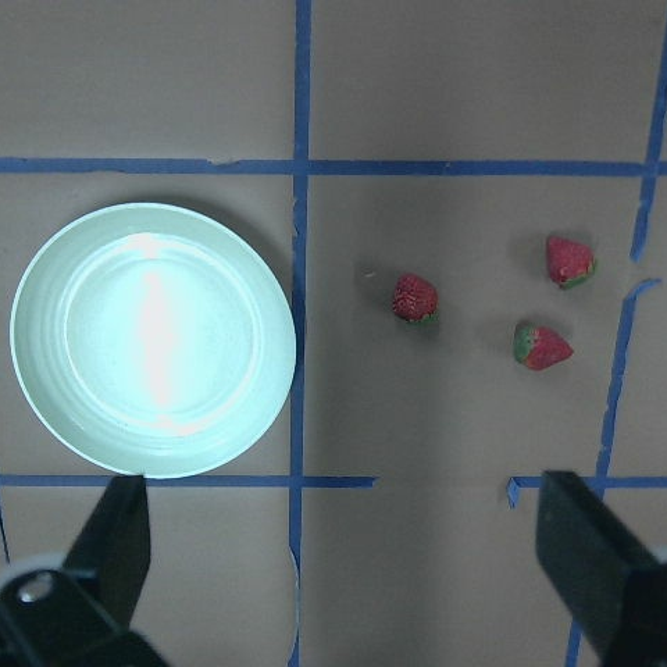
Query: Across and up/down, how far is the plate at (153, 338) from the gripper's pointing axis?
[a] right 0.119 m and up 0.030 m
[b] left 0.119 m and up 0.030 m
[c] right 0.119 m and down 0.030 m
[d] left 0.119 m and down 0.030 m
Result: d
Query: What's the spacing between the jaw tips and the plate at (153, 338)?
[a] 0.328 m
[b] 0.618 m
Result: a
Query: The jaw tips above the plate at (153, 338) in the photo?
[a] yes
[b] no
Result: b
